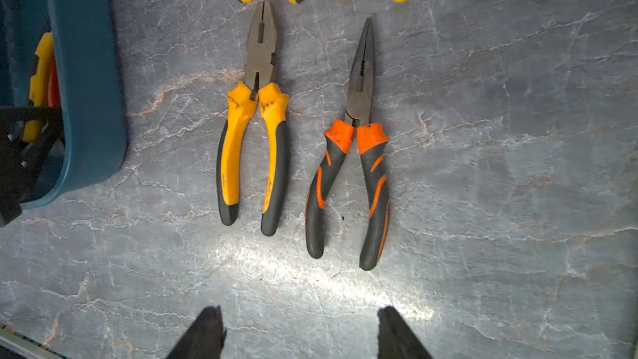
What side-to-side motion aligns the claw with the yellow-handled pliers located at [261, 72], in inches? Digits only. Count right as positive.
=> -1.1
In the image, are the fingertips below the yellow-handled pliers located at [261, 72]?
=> yes
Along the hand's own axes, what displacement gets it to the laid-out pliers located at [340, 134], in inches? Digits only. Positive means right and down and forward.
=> +1.2, +0.0, +5.4
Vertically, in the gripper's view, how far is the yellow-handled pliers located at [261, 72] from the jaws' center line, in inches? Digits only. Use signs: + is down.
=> -1.3
